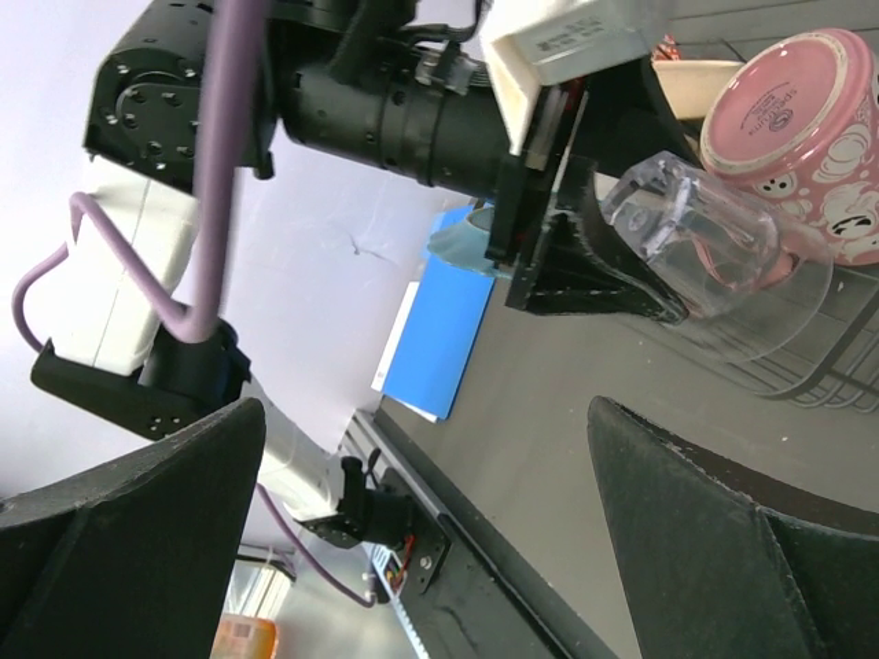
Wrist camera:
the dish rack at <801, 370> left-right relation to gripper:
right
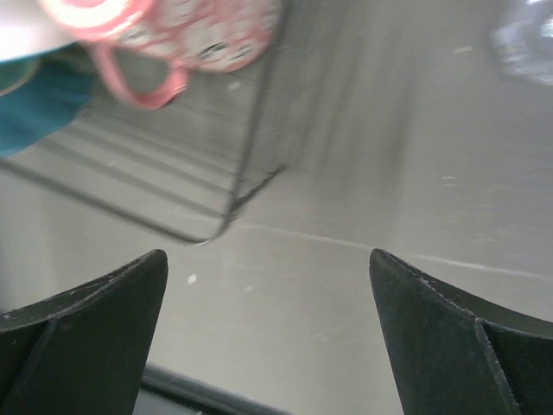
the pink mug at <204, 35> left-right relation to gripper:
left
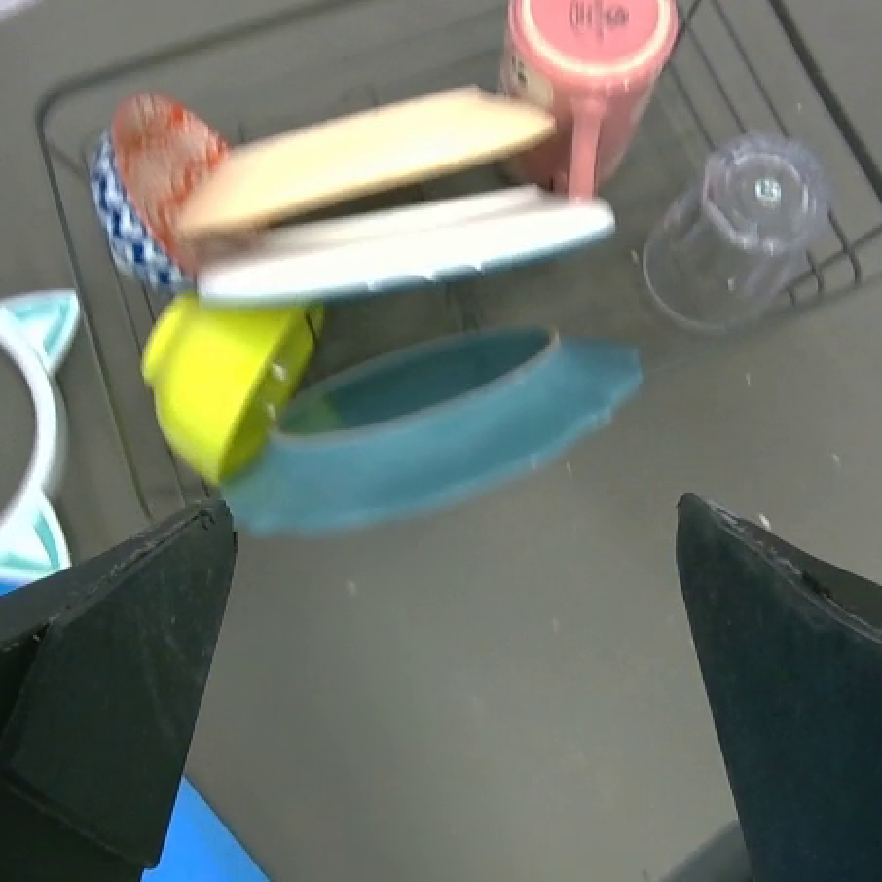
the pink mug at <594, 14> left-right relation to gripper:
right
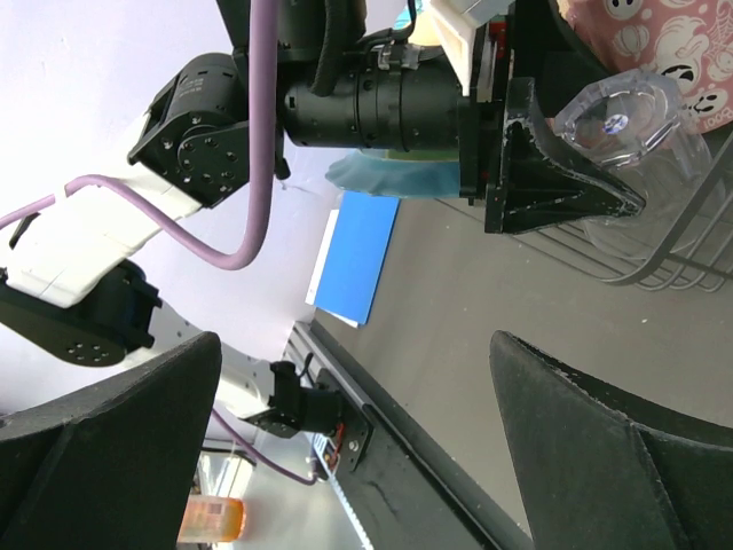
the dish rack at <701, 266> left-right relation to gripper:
right
